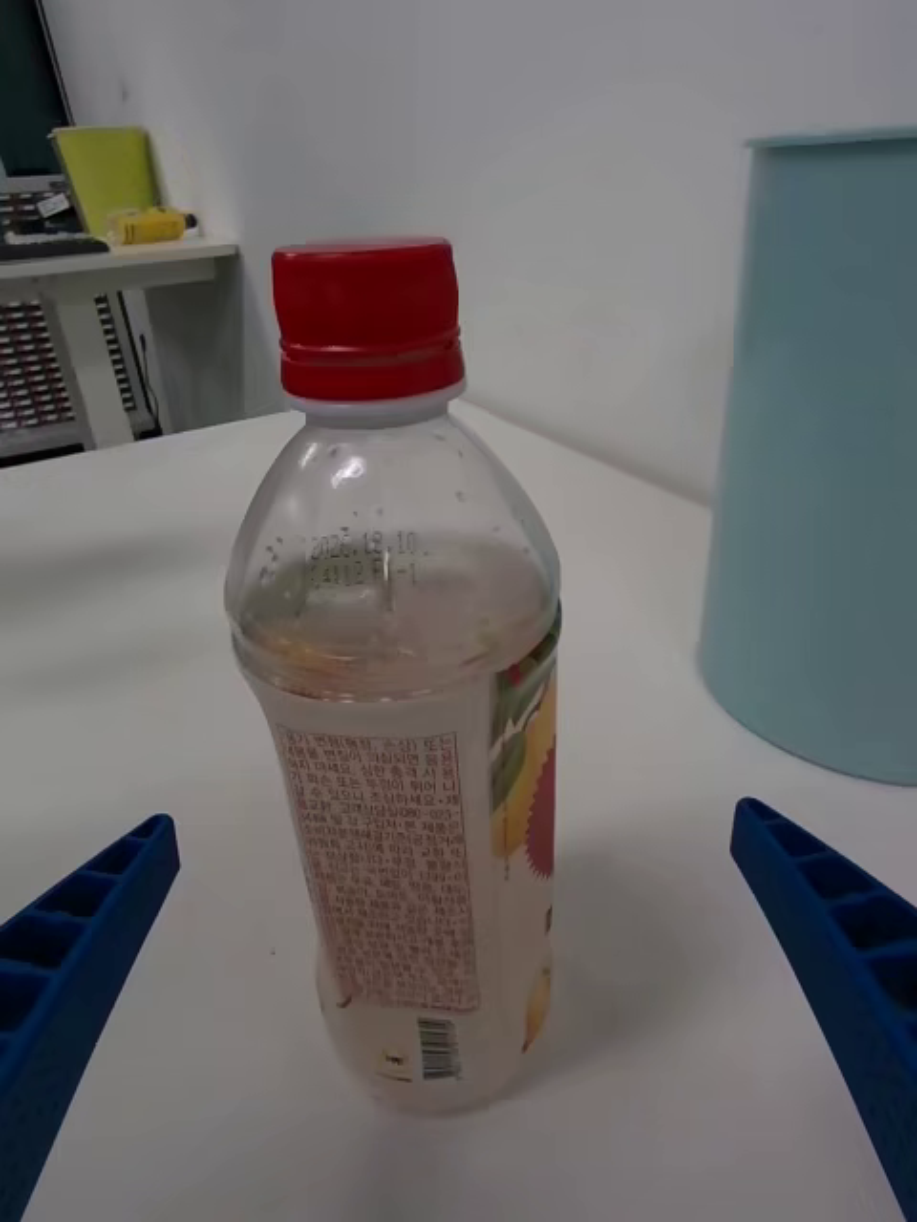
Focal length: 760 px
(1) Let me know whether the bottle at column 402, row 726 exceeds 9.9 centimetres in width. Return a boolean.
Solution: false
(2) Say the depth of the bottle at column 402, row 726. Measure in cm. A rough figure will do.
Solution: 13
